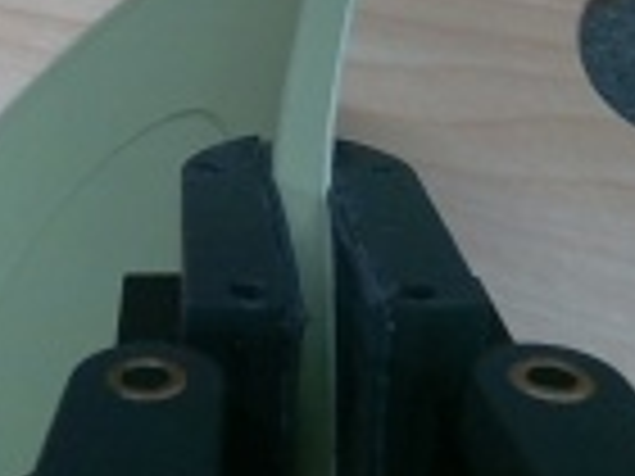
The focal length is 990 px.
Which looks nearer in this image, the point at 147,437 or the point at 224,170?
the point at 147,437

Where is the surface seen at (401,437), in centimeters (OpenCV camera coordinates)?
(0.7, 1.6, 8.3)

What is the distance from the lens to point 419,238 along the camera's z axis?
9.1 centimetres

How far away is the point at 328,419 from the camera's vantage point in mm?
90

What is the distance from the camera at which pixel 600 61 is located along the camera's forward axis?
22.7 cm

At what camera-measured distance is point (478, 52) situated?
22.2cm

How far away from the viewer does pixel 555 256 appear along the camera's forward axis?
0.205 meters

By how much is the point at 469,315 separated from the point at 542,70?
5.88 inches

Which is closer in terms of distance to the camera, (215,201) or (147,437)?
(147,437)

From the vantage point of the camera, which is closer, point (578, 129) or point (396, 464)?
point (396, 464)

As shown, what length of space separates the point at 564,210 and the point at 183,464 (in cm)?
15.6

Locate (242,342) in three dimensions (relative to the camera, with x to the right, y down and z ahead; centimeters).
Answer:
(-0.6, 0.8, 8.0)

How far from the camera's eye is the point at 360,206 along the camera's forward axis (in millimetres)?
97

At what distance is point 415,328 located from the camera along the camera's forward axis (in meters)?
0.081

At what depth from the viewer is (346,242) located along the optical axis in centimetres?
9.2

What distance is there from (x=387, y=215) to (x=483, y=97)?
0.426 ft

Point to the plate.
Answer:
(83,274)
